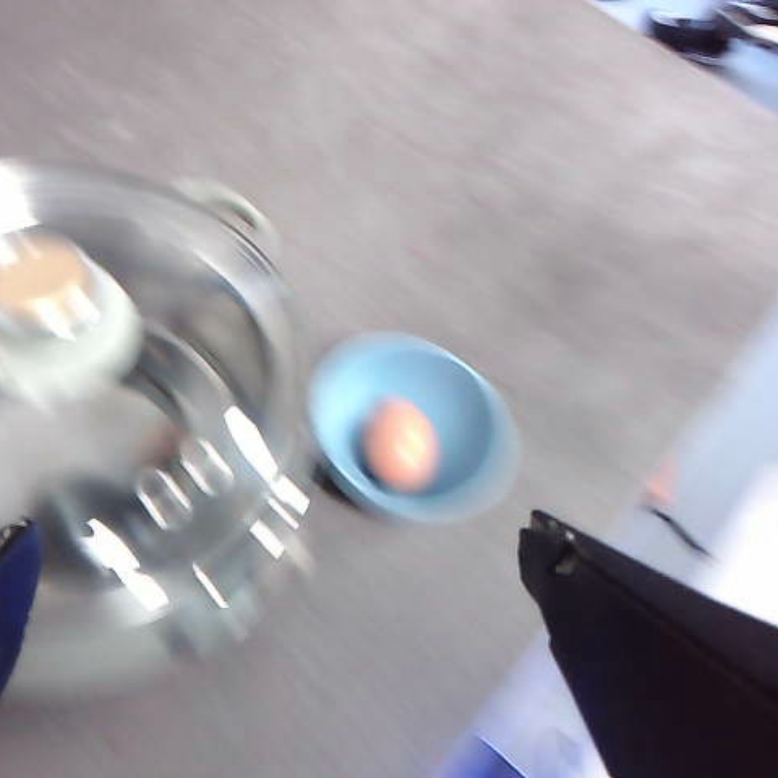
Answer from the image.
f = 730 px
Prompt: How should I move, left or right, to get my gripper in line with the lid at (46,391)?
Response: left

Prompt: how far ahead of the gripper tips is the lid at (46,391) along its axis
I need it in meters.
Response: 0.169 meters

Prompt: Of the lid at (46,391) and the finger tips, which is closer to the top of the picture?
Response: the lid at (46,391)

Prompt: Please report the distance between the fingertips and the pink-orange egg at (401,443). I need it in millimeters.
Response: 330 millimeters

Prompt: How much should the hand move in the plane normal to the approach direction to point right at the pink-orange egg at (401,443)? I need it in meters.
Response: 0.073 meters to the right, then 0.118 meters down

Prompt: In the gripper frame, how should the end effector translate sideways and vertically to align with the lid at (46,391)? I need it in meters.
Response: 0.097 meters to the left, then 0.035 meters down

